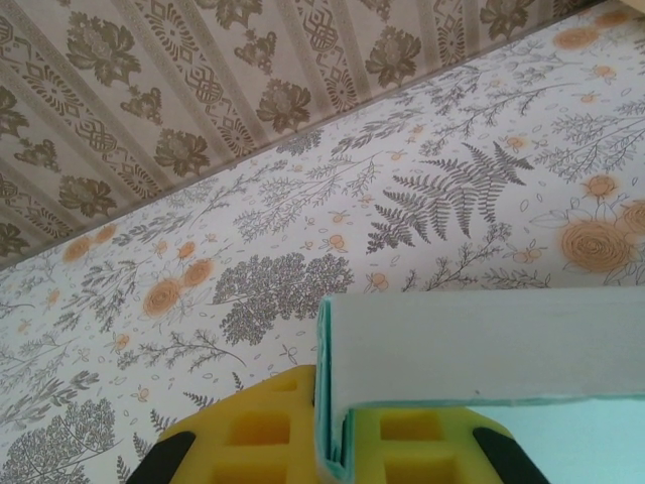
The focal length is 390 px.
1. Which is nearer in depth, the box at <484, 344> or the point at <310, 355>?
The box at <484, 344>.
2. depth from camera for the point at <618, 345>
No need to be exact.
Roughly 3 inches from the viewpoint.
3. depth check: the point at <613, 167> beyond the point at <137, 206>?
No
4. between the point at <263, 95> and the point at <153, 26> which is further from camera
The farther one is the point at <263, 95>.
